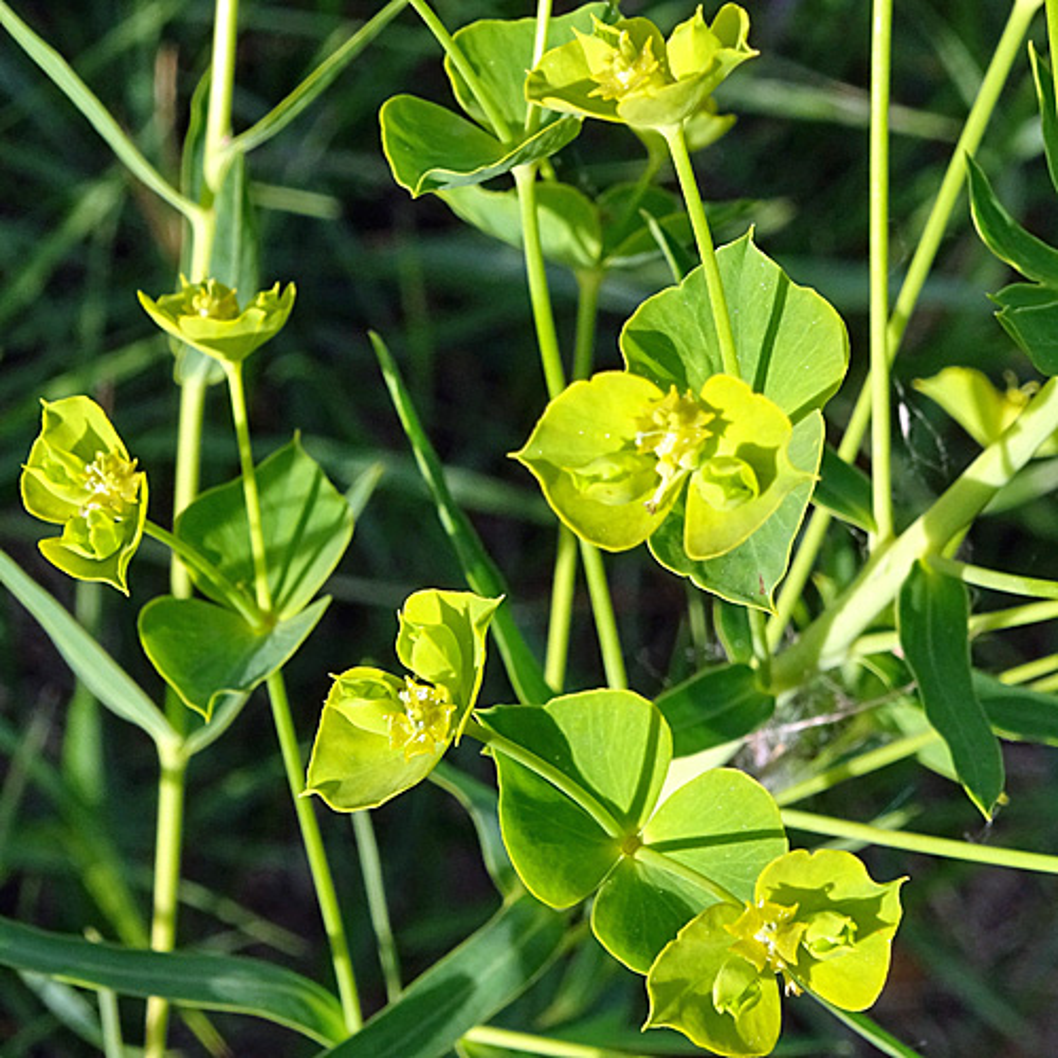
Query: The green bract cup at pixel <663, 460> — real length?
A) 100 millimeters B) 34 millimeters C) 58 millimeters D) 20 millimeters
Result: D) 20 millimeters
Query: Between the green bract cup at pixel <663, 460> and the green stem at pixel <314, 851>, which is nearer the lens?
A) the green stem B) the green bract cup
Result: B) the green bract cup
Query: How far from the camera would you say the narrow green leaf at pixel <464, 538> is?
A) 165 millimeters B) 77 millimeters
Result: A) 165 millimeters
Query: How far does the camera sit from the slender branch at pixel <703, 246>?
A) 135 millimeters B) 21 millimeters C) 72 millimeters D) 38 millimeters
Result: A) 135 millimeters
